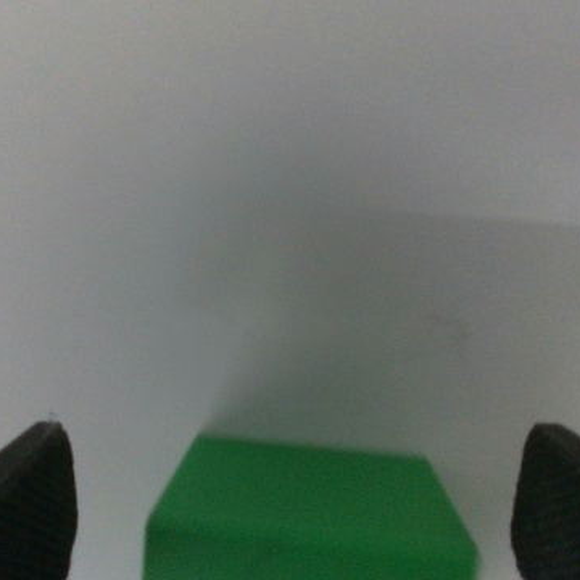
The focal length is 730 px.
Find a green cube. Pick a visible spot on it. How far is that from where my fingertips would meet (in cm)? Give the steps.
Where the fingertips would meet: pixel (293, 482), depth ≈ 11.9 cm
Green cube: pixel (273, 513), depth ≈ 12.8 cm
Forward = object depth − fingertip depth = 12.8 − 11.9 = 0.9 cm
Right of the fingertips ≈ -0.3 cm
Down from the fingertips ≈ 0.8 cm
Distance = √(forward² + right² + down²) = √(0.9² + (-0.3)² + 0.8²) = 1.2 cm
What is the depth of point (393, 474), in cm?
14.8
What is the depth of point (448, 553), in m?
0.122
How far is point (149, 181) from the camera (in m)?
0.147
